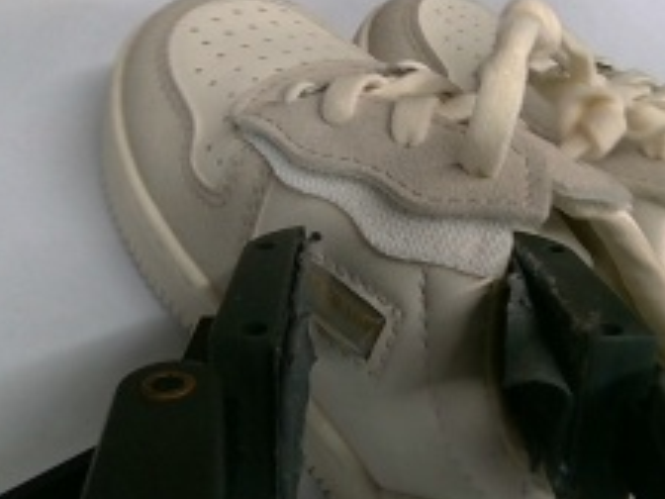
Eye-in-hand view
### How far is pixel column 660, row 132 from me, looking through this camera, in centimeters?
13.7 centimeters

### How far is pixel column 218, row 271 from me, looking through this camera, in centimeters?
12.1 centimeters

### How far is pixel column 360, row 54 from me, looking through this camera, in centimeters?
15.7 centimeters

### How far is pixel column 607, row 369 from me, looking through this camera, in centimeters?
7.3 centimeters

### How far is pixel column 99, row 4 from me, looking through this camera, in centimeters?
18.9 centimeters

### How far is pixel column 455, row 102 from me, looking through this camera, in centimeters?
11.8 centimeters

